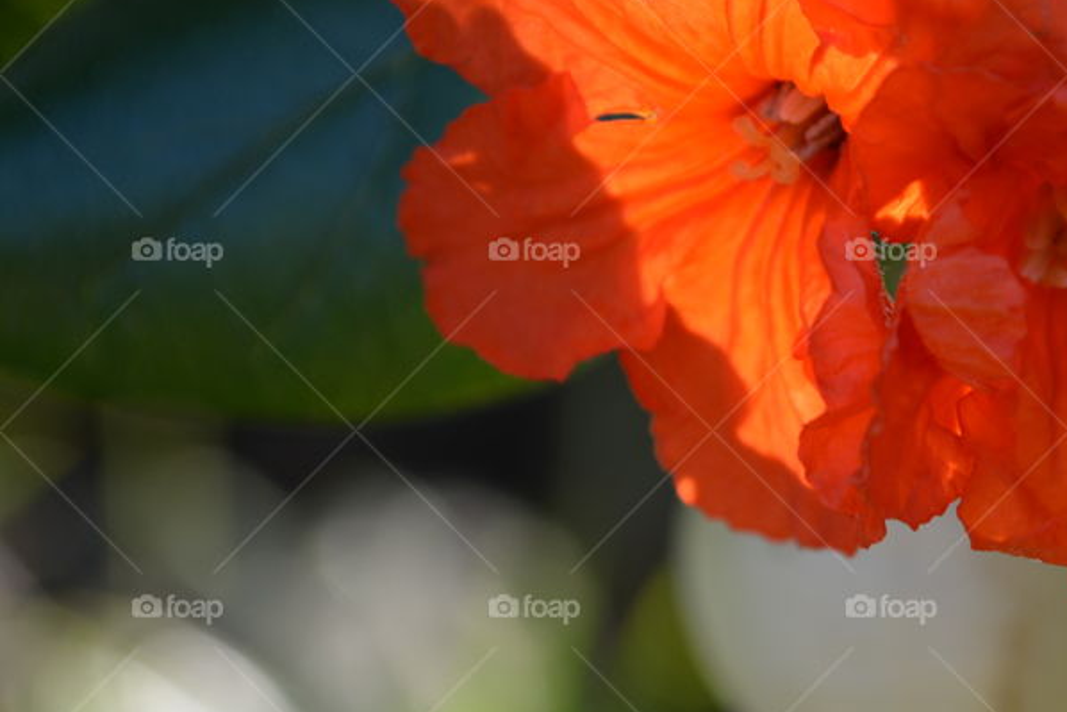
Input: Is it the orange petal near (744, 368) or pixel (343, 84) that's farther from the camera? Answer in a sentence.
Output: Pixel (343, 84), it's more distant.
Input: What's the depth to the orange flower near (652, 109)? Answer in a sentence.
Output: That's 142 millimeters.
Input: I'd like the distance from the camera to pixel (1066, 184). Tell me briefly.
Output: Close to 130 millimeters.
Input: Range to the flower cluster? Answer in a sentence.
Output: I'd say 127 millimeters.
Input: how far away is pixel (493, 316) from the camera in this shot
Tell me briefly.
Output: Depth: 140 millimeters.
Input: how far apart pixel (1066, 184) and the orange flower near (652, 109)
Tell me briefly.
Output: About 25 millimeters, straight-line.
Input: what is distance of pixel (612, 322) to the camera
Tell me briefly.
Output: Looks like 140 millimeters.
